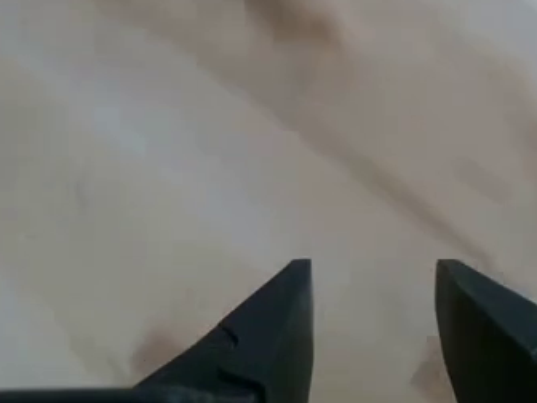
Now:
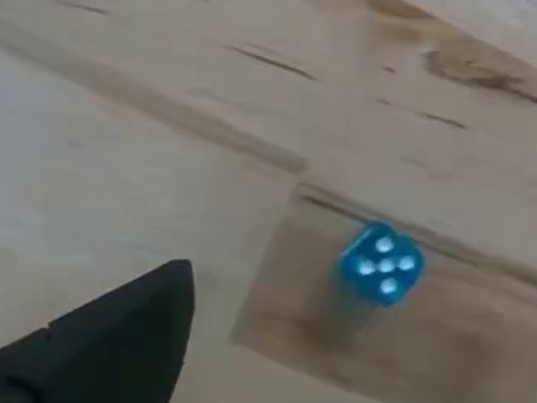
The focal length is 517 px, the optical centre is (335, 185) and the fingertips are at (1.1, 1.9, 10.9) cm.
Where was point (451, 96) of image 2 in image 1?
out of view
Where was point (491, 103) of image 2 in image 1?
out of view
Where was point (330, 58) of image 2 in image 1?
[524, 187]
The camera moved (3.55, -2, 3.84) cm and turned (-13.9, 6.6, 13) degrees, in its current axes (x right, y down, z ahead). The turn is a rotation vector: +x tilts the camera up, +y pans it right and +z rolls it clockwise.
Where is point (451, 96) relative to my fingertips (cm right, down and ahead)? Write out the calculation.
Same point in image 1: out of view, so can't triangulate
Estimated depth: about 12.3 cm
Right of the camera = (x - centre x) * depth / focal length = (451 - 335) * 12.3 / 517 = 2.8 cm
Down from the camera = (y - centre y) * depth / focal length = (96 - 185) * 12.3 / 517 = -2.1 cm
Offset = (right, down, depth) - fingertips = (2.8, -2.1, 12.3) - (1.1, 1.9, 10.9) = (1.7, -4.0, 1.4) cm
Would the fingertips close on that exact spot? no
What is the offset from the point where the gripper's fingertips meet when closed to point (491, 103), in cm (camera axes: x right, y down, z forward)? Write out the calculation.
Same point in image 1: out of view, so can't triangulate
Estimated depth: about 12.4 cm
Right of the camera = (x - centre x) * depth / focal length = (491 - 335) * 12.4 / 517 = 3.7 cm
Down from the camera = (y - centre y) * depth / focal length = (103 - 185) * 12.4 / 517 = -2.0 cm
Offset = (right, down, depth) - fingertips = (3.7, -2.0, 12.4) - (1.1, 1.9, 10.9) = (2.6, -3.9, 1.5) cm
Would the fingertips close on that exact spot? no
